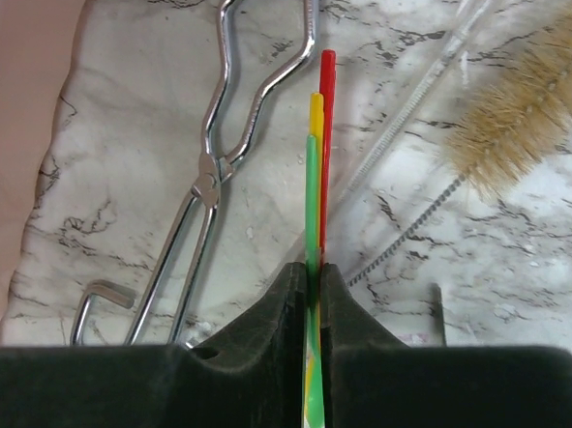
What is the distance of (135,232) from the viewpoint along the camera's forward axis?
177 mm

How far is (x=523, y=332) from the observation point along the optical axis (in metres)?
0.146

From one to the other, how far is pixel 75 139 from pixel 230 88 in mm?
68

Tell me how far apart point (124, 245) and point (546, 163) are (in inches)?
6.38

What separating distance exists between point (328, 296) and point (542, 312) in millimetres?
90

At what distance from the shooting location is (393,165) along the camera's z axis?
139 millimetres

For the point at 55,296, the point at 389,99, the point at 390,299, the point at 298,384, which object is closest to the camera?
the point at 298,384

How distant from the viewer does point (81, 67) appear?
0.519 ft

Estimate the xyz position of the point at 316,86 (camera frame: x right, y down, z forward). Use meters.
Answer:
(0.010, -0.042, 0.138)

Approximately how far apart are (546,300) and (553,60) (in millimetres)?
81

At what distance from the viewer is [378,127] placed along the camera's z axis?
136 mm

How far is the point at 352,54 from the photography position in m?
0.131

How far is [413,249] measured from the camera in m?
0.147

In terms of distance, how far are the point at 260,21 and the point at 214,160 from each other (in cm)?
5.0

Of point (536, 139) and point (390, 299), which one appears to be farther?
point (390, 299)

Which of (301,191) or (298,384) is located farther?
(301,191)

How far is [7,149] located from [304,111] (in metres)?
0.119

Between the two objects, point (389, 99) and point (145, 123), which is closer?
point (389, 99)

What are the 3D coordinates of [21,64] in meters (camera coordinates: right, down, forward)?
(-0.094, -0.054, 0.160)

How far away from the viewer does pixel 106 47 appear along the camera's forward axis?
0.503 ft

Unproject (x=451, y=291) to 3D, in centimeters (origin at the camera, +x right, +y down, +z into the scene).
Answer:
(6.1, 2.8, 14.8)

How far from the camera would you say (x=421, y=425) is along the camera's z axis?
0.029 m

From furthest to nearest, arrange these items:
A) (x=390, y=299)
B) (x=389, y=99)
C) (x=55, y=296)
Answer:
(x=55, y=296)
(x=390, y=299)
(x=389, y=99)
